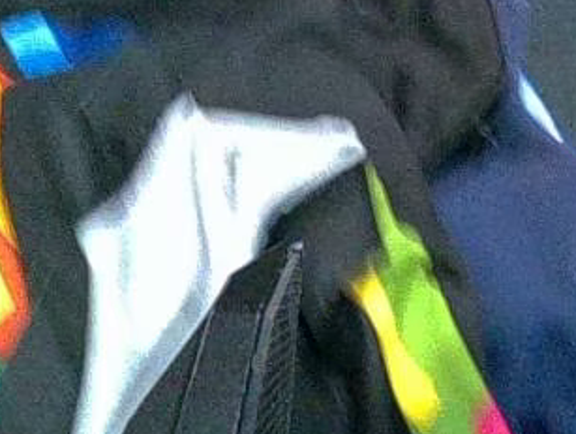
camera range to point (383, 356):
0.163 meters
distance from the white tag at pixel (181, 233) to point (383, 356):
0.050 meters
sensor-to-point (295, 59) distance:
0.209 meters
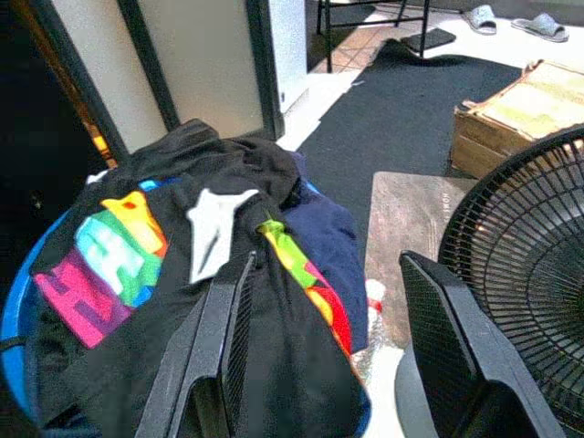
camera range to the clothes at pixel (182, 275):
0.258 meters
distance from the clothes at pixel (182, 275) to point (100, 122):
0.604 meters
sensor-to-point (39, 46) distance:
0.370 meters
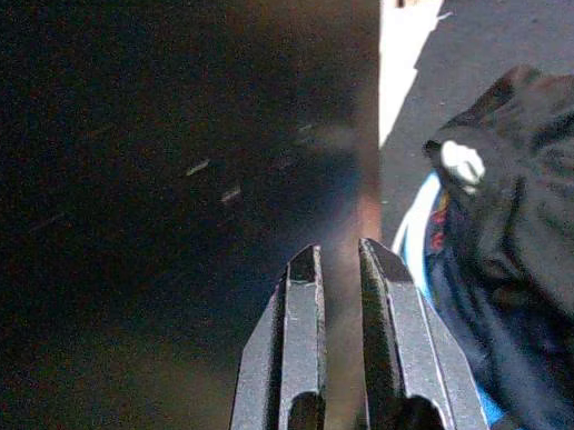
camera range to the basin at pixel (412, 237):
0.335 meters
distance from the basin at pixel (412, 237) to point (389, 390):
0.273 meters
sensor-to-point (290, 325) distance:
0.081 meters
